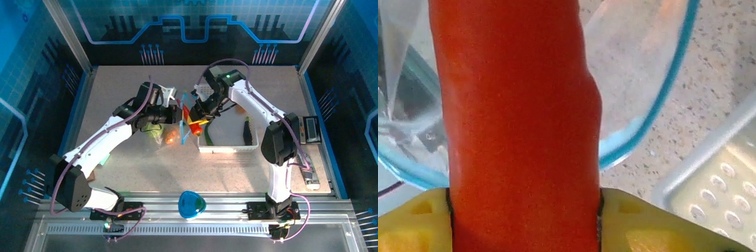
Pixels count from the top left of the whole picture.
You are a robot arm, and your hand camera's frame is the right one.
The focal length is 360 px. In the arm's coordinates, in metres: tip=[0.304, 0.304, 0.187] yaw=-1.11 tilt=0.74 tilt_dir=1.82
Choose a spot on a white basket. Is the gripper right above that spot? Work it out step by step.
White basket: at (745, 176)
Where the gripper would land: (723, 65)
Gap right in the picture ~ 0.022 m
Gap up in the picture ~ -0.068 m
Picture right, in the arm's axes = (cos(yaw), sin(yaw)) = (cos(-1.11), sin(-1.11)) = (0.445, -0.896)
Picture up, in the arm's axes = (-sin(yaw), cos(yaw)) = (0.896, 0.445)
Move = gap right * picture right + gap up * picture up = 0.022 * (0.445, -0.896) + (-0.068) * (0.896, 0.445) = (-0.051, -0.050) m
New position = tip + move = (0.304, 0.304) + (-0.051, -0.050) = (0.253, 0.254) m
Distance to move = sqrt((-0.051)**2 + (-0.050)**2) = 0.071 m
Lined up (within 0.02 m)? 0.071 >= 0.02, so no
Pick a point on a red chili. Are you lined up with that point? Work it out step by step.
Red chili: at (504, 37)
Where the gripper would land: (723, 65)
Gap right in the picture ~ 0.007 m, after correcting for the viewing angle (in raw pixels, the point is left of the landing spot)
Gap up in the picture ~ 0.049 m
Picture right, in the arm's axes = (cos(yaw), sin(yaw)) = (cos(-1.11), sin(-1.11)) = (0.445, -0.896)
Picture up, in the arm's axes = (-sin(yaw), cos(yaw)) = (0.896, 0.445)
Move = gap right * picture right + gap up * picture up = 0.007 * (0.445, -0.896) + 0.049 * (0.896, 0.445) = (0.047, 0.016) m
New position = tip + move = (0.304, 0.304) + (0.047, 0.016) = (0.351, 0.320) m
Distance to move = sqrt(0.047**2 + 0.016**2) = 0.050 m
Lined up (within 0.02 m)? 0.050 >= 0.02, so no
